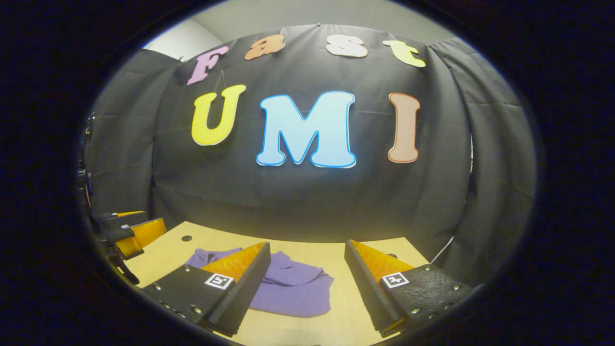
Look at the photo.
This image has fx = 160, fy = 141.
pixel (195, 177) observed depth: 594 mm
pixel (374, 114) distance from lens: 474 mm
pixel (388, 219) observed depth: 549 mm
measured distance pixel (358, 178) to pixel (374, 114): 273 mm
